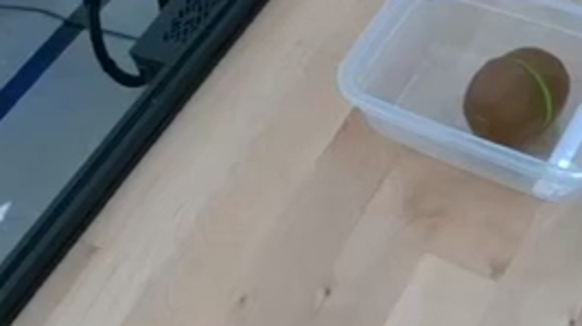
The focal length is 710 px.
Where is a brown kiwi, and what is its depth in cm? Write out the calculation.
Position in the image: (517, 92)
Edges: (475, 74), (557, 115)
Size in the image = sqrt((557 - 475)^2 + (115 - 74)^2) = 92 px
Physical size: about 5.4 cm
Depth = focal length * physical size / size in the image = 710 * 5.4 / 92 = 41.7 cm
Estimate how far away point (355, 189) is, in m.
0.444
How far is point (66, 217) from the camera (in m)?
0.447
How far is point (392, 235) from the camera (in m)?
0.425
